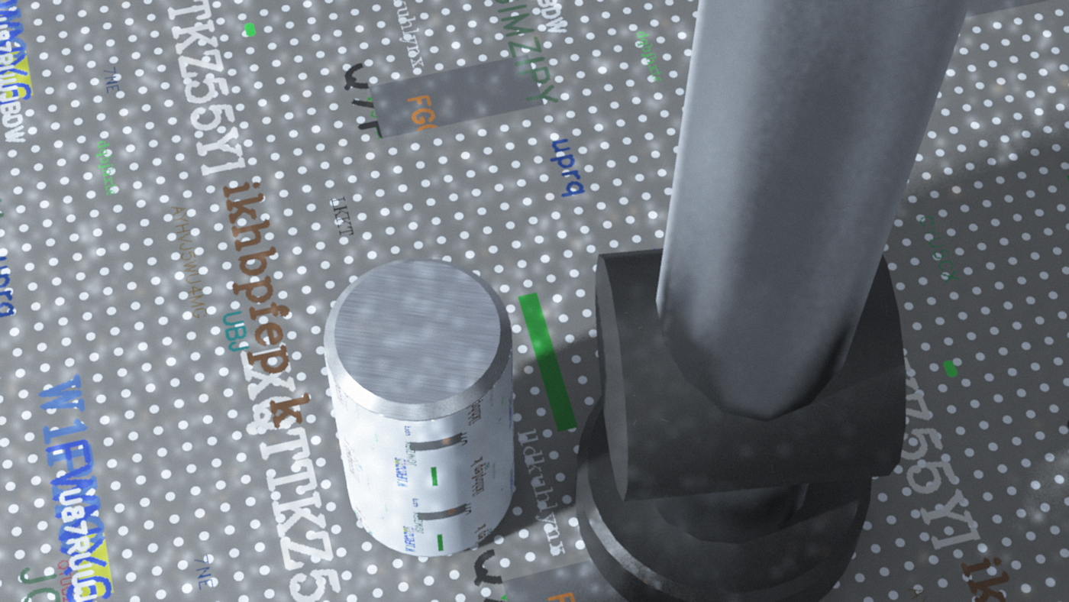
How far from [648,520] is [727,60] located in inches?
11.57

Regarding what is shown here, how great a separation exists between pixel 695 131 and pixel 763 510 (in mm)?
229

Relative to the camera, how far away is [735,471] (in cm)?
68.0

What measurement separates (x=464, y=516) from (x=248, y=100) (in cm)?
24.6

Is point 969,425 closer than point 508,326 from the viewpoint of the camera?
No

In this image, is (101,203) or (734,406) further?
(101,203)

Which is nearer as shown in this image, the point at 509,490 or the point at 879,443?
the point at 879,443

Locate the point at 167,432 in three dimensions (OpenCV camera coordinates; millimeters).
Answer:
(-149, 54, 819)

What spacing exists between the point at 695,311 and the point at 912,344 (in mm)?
248

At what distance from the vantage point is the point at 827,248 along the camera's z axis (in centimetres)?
56.2

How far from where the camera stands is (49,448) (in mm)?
815

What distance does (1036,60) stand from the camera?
3.015 ft

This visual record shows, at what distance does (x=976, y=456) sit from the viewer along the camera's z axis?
32.05 inches

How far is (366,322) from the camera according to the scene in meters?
0.704

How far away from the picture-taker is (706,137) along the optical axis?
54.1 cm

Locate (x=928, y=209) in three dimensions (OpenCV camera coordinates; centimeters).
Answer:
(17.2, -4.0, 87.6)

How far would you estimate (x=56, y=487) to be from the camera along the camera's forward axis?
806 millimetres

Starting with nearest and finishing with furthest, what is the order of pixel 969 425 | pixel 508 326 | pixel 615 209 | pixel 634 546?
1. pixel 508 326
2. pixel 634 546
3. pixel 969 425
4. pixel 615 209

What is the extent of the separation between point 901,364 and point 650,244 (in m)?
0.218

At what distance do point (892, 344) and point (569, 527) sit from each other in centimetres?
18.4

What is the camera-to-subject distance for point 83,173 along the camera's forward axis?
0.885 m

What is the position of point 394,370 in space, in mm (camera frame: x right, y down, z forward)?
(-48, 24, 694)

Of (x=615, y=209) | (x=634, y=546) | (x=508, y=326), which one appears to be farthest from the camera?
(x=615, y=209)
